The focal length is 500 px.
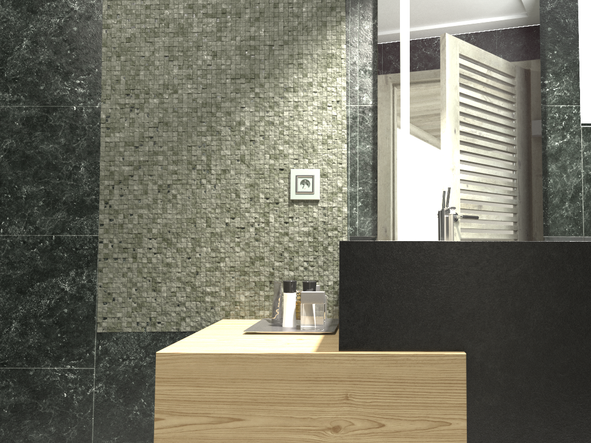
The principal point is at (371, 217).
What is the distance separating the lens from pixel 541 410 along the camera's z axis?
146 cm

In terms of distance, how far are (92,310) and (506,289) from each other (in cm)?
168

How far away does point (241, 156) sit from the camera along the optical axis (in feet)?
6.98

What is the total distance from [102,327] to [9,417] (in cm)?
53

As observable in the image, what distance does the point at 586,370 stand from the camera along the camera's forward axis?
1466 mm

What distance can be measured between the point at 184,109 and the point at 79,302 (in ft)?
3.01

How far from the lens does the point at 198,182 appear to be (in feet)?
6.97

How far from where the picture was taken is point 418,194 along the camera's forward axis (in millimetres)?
2071

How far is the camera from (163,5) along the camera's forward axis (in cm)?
216

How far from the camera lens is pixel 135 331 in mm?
2091

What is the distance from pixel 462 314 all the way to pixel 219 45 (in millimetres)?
1528

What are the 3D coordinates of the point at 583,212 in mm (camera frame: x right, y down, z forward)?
(887, -22, 2110)

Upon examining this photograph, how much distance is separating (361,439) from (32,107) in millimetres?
1928

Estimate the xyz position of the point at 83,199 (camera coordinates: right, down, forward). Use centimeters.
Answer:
(-121, -8, 212)

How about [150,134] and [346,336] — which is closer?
[346,336]

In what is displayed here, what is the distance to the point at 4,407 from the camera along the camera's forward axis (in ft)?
6.82

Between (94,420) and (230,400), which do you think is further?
(94,420)

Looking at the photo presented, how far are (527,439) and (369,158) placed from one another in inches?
47.4

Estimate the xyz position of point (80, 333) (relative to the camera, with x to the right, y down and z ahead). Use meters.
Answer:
(-1.21, 0.48, 2.09)

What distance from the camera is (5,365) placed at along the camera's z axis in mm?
2089

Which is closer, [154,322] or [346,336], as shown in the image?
[346,336]
